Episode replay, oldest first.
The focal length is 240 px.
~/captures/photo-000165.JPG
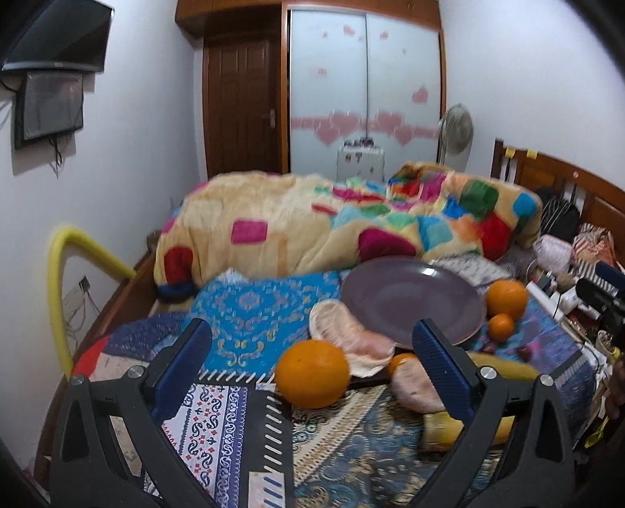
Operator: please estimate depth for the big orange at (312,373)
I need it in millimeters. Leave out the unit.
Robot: 170
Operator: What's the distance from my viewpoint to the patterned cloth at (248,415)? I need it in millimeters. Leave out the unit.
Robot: 170
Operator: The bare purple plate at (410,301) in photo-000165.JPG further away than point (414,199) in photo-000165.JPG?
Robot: No
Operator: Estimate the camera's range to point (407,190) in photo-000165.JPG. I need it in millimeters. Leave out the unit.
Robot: 1098
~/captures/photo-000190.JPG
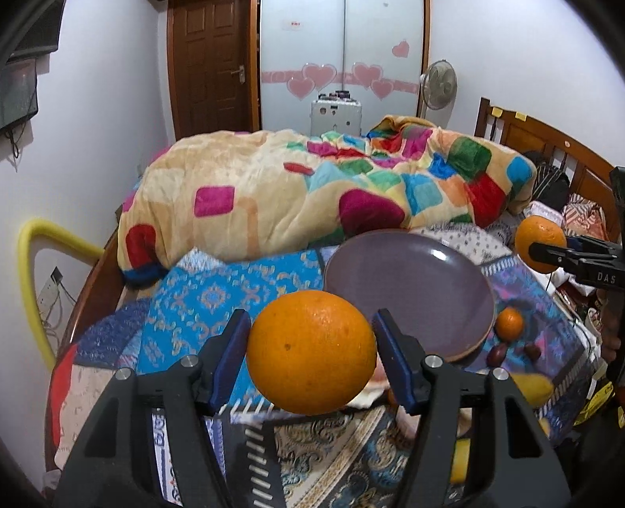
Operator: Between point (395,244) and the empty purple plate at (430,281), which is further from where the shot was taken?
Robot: point (395,244)
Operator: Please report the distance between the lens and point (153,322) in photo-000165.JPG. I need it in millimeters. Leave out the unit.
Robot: 431
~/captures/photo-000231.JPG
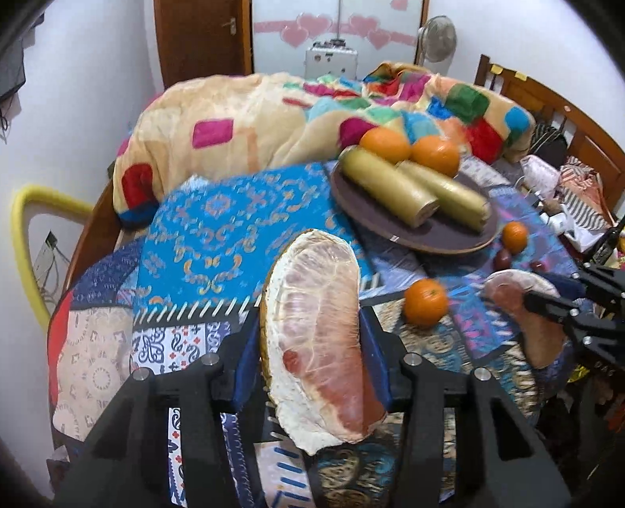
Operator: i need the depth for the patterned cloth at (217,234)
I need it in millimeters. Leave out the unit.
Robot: 220
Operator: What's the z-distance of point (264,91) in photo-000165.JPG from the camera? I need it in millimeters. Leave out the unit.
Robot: 2123
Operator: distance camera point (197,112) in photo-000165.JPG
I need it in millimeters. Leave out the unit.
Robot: 2153
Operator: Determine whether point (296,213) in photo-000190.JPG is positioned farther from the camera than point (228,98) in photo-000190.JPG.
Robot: No
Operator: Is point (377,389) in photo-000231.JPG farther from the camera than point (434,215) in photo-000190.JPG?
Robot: No
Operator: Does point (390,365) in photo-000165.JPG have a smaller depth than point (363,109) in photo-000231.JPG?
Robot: Yes
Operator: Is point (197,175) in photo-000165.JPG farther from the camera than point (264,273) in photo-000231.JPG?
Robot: Yes
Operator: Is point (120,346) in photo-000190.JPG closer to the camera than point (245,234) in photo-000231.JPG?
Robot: No
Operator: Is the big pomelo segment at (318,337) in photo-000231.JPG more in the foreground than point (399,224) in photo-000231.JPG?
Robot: Yes
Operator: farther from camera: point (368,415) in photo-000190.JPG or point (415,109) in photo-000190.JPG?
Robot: point (415,109) in photo-000190.JPG
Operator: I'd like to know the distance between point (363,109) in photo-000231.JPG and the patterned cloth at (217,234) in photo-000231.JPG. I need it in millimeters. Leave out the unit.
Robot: 553
